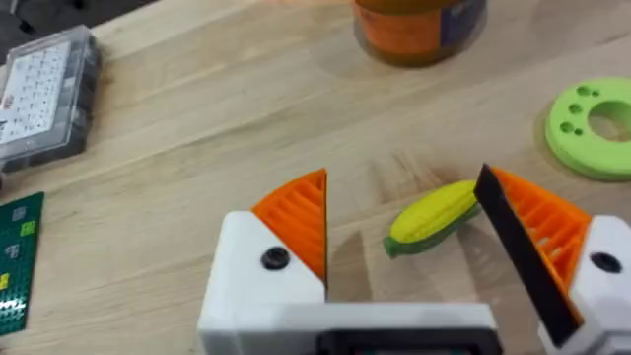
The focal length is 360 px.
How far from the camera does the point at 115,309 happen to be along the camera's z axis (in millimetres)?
223

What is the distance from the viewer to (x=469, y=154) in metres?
0.209

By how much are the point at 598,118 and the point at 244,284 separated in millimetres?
215

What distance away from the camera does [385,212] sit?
21.0cm

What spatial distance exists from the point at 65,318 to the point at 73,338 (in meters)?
0.014

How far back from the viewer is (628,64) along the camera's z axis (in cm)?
20.5

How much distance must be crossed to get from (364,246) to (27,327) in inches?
8.92

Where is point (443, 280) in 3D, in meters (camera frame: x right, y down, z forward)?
(0.074, 0.057, 0.205)

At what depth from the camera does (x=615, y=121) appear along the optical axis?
0.199m

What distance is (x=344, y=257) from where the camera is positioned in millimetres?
212

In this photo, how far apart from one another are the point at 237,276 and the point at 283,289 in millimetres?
14

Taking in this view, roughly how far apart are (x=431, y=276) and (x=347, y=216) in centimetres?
5.9

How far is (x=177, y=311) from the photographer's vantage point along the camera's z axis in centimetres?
22.1

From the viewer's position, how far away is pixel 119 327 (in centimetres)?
22.4

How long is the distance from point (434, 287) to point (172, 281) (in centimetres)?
15.8

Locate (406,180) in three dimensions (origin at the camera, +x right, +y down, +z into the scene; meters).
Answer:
(0.056, 0.000, 0.213)

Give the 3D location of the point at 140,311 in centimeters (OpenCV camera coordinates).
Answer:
(-10.6, 8.0, 22.1)

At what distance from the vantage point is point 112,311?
223 millimetres
